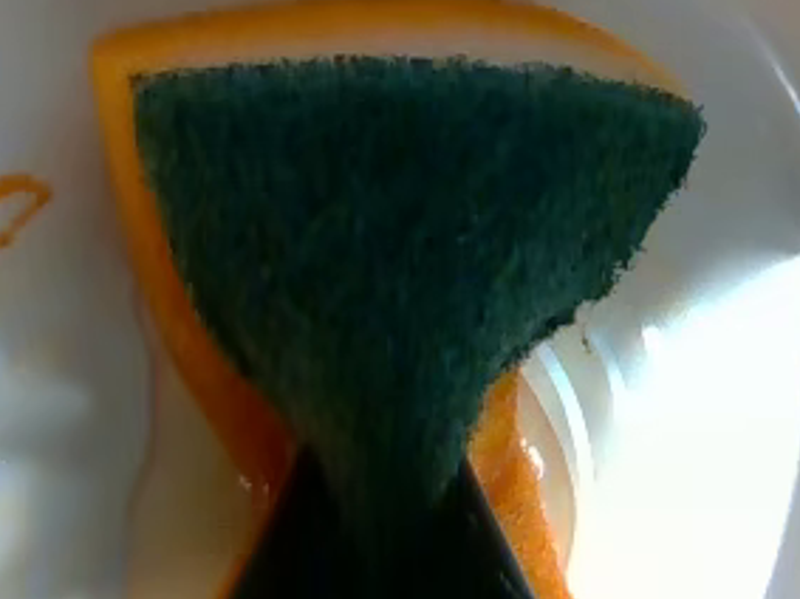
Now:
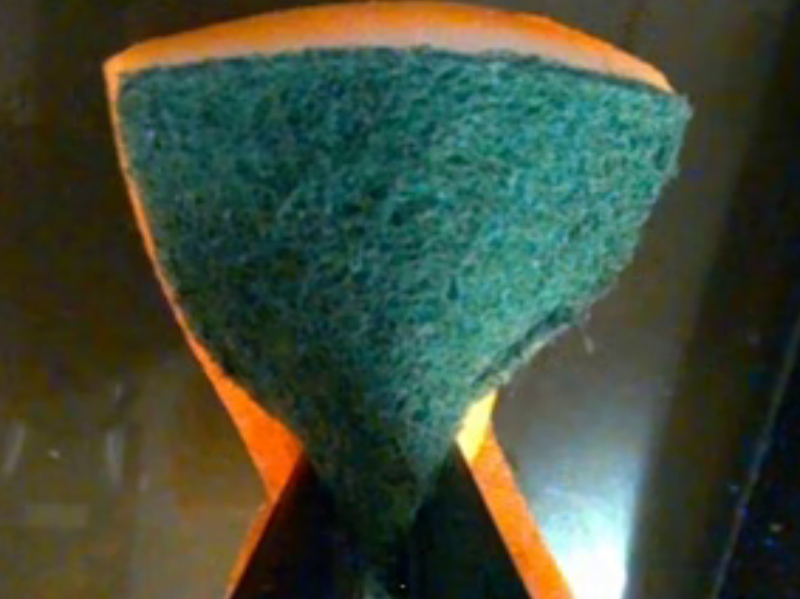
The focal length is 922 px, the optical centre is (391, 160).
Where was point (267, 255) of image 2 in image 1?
moved
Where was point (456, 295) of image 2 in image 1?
moved
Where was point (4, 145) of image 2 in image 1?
out of view
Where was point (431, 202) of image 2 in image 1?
moved
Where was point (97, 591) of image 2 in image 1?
out of view
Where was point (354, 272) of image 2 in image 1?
moved
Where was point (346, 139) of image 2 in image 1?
moved
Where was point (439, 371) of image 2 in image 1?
moved
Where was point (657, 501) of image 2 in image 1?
out of view
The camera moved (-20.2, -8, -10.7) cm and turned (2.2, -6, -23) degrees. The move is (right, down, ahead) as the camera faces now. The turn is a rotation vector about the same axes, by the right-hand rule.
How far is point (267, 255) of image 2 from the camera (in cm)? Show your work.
Match in image 1: it moved, so can't triangulate
Depth: about 7.9 cm
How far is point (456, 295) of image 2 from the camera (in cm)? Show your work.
Match in image 1: it moved, so can't triangulate
Depth: about 7.9 cm
